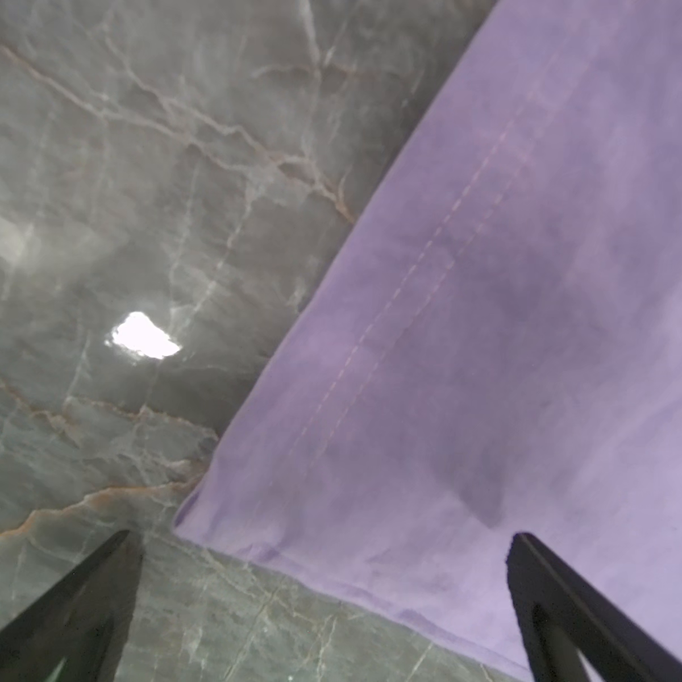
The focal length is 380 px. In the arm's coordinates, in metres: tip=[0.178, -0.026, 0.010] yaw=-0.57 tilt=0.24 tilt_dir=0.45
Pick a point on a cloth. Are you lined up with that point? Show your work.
Cloth: pixel (589, 296)
Spot straight below the gripper: (315, 532)
Gap right in the image: about 0.066 m
Gap up in the image: about 0.058 m
Image right, in the arm's axes = (cos(yaw), sin(yaw)) = (cos(-0.57), sin(-0.57)) = (0.842, -0.540)
Image up, in the arm's axes = (-sin(yaw), cos(yaw)) = (0.540, 0.842)
Move = gap right * image right + gap up * image up = 0.066 * (0.842, -0.540) + 0.058 * (0.540, 0.842) = (0.087, 0.013) m
New position = tip + move = (0.178, -0.026) + (0.087, 0.013) = (0.265, -0.013) m
Distance to move = sqrt(0.087^2 + 0.013^2) = 0.088 m
Lined up (within 0.02 m)? 0.088 >= 0.02, so no
